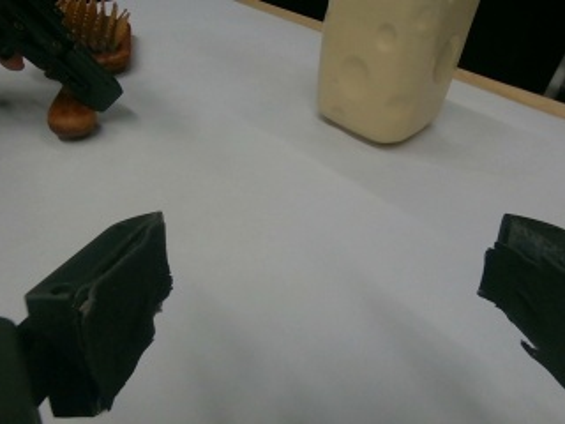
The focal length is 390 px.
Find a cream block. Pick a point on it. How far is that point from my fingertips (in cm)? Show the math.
Where the fingertips would meet: pixel (319, 234), depth ~ 11.2 cm
Cream block: pixel (392, 48), depth ~ 23.9 cm
Forward = object depth - fingertip depth = 23.9 - 11.2 = 12.7 cm
Right of the fingertips ~ 5.6 cm
Down from the fingertips ~ -10.8 cm
Straight-line distance = sqrt(forward**2 + right**2 + down**2) = sqrt(12.7**2 + 5.6**2 + (-10.8)**2) = 17.6 cm
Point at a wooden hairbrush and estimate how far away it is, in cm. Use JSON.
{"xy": [97, 25], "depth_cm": 35.5}
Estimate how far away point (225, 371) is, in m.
0.153
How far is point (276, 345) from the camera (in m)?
0.163
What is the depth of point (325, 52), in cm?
27.5
